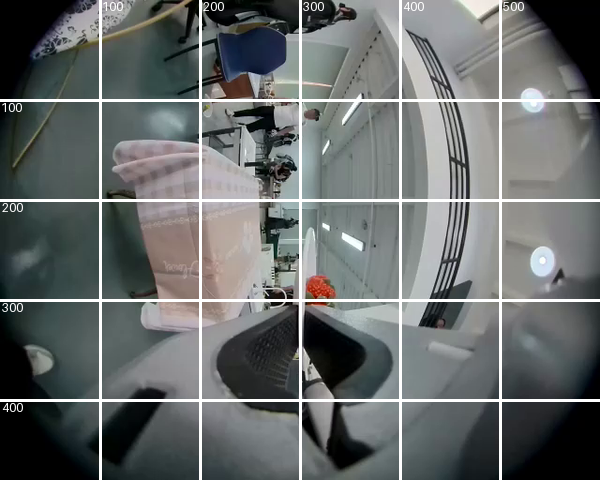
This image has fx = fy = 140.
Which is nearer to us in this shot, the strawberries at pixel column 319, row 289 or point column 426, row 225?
The strawberries at pixel column 319, row 289

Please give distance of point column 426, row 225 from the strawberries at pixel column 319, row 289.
186 centimetres

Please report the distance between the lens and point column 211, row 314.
42 centimetres

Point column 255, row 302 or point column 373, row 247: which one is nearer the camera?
Point column 255, row 302

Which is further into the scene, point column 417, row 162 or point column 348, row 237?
Point column 348, row 237

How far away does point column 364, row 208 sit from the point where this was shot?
321 centimetres

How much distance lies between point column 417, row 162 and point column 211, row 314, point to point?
226 centimetres

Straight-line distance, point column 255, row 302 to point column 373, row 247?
255 centimetres

